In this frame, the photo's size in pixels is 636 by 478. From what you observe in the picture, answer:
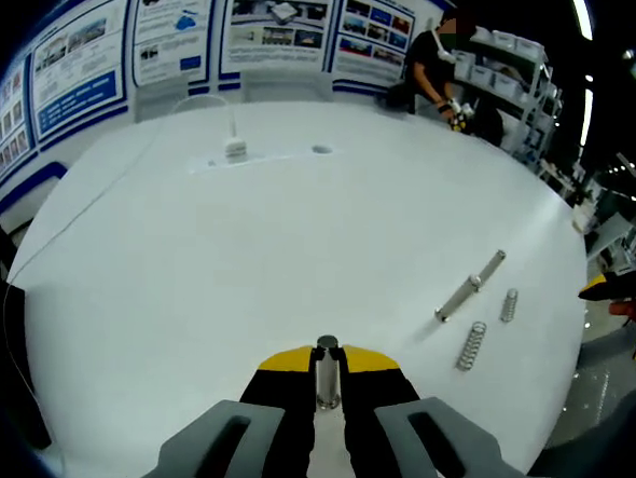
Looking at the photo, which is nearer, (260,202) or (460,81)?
(260,202)

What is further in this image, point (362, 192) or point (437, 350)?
point (362, 192)

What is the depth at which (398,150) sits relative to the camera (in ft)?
1.717

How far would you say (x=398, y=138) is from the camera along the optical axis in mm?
619

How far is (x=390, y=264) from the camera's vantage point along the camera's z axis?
237mm

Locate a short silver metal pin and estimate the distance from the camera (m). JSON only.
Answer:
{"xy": [327, 386], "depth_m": 0.118}

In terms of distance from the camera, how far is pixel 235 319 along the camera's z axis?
0.171 meters

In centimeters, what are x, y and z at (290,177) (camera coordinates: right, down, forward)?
(-4.3, -9.5, 34.3)

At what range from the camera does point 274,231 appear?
0.252m

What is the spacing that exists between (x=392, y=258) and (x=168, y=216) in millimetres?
280

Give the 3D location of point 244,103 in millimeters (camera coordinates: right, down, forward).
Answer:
(-311, -568, 801)

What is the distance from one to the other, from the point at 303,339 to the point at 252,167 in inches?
11.36

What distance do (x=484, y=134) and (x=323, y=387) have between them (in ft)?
8.441

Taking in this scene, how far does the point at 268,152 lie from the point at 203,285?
300 millimetres

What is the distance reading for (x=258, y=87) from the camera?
786mm

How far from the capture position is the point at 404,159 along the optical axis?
0.483 metres

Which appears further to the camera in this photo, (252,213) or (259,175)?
(259,175)

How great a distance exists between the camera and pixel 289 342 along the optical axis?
164 millimetres
